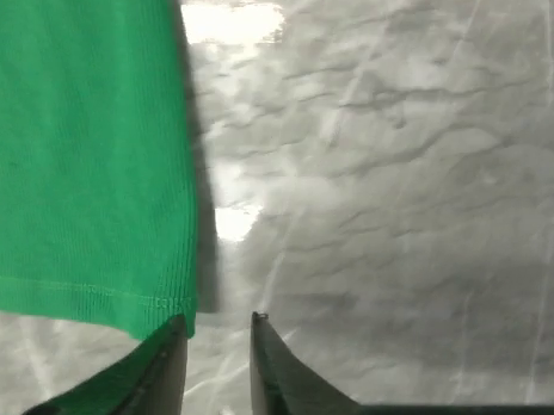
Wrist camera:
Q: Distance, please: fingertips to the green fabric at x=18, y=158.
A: 108 mm
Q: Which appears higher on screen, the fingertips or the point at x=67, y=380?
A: the fingertips
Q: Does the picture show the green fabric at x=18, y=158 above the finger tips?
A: yes
